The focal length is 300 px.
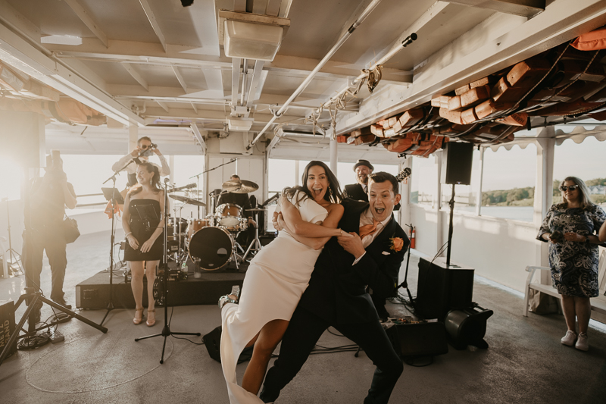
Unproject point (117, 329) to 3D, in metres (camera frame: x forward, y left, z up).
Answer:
(3.72, 2.27, -1.56)

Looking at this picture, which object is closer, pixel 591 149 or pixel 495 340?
pixel 495 340

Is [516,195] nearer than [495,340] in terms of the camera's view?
No

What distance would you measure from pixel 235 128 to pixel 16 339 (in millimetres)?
4565

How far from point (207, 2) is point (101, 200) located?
12.1 metres

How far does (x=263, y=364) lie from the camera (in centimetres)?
191

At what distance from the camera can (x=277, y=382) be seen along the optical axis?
1.86 m

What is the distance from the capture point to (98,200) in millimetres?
11922

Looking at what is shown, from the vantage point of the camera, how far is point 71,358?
3057mm

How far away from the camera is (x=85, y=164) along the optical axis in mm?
11156

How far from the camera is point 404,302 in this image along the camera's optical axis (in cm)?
492

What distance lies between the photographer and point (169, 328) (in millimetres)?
3473

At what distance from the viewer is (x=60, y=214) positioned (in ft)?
13.7

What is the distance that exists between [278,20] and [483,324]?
12.3ft

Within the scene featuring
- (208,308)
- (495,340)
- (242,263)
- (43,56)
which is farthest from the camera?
(242,263)

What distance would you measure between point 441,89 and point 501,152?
15.6 ft

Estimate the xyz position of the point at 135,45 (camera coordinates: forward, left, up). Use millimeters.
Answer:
(3283, 1803, 1693)

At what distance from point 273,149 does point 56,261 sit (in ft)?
24.7

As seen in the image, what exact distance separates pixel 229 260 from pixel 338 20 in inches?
165

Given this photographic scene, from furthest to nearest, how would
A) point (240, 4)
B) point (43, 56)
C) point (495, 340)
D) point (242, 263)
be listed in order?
point (242, 263) → point (495, 340) → point (43, 56) → point (240, 4)

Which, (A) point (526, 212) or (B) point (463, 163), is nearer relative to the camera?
(B) point (463, 163)

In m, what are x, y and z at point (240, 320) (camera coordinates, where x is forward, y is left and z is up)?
(1.89, 0.39, -0.73)

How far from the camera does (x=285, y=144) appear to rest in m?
10.7
